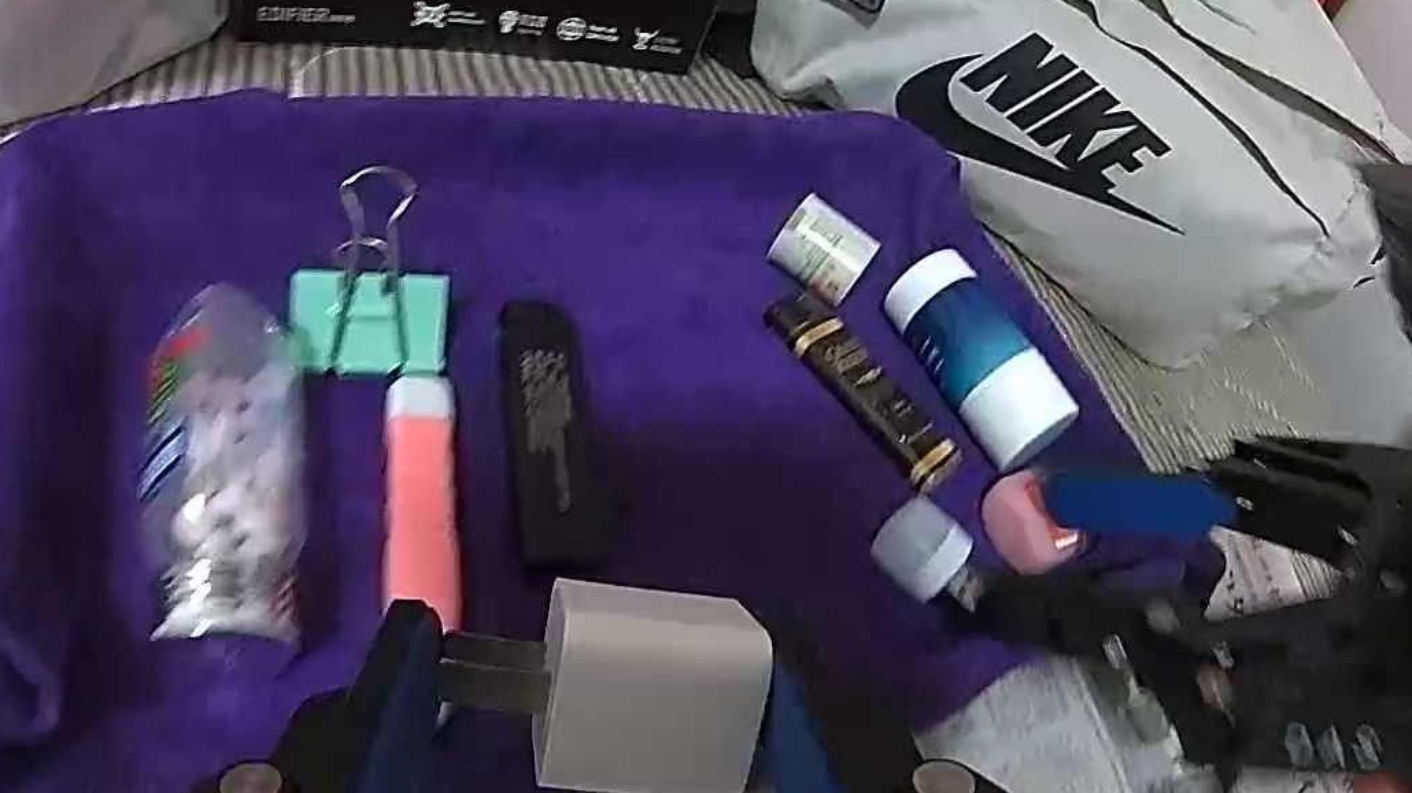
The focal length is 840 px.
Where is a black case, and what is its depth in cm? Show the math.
Position in the image: (553, 444)
Endpoints: (506, 443), (592, 433)
Apparent size = √((592 - 506)² + (443 - 433)²) = 87 px
True size ≈ 2.2 cm
Distance = focal length × true size / apparent size = 840 × 2.2 / 87 = 21.2 cm
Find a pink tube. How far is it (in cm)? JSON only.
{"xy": [422, 485], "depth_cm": 19.4}
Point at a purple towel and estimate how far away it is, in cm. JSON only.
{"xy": [676, 225], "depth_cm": 29.4}
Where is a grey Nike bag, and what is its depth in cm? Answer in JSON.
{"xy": [1060, 33], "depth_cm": 30.4}
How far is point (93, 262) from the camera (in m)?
0.202
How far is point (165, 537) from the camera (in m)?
0.150
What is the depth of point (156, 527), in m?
0.153
